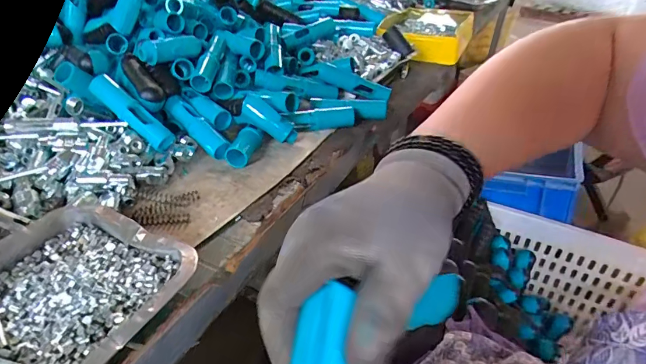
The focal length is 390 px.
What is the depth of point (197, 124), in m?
0.528
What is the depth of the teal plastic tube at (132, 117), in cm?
50.8
